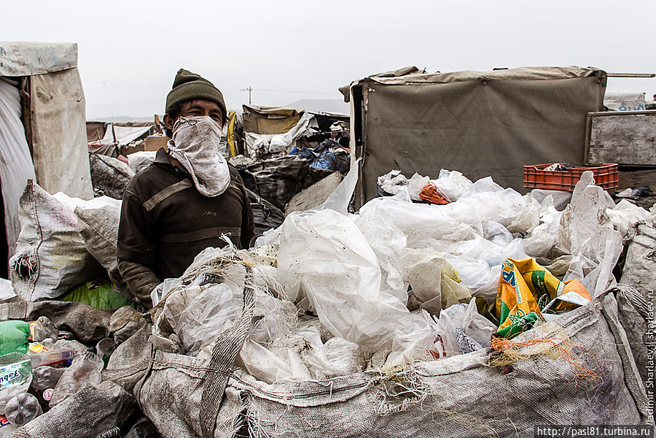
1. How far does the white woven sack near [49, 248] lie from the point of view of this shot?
Roughly 2.62 m
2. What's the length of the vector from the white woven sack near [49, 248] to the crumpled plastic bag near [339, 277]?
Roughly 1.78 m
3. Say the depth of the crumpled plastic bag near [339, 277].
Roughly 1.68 m
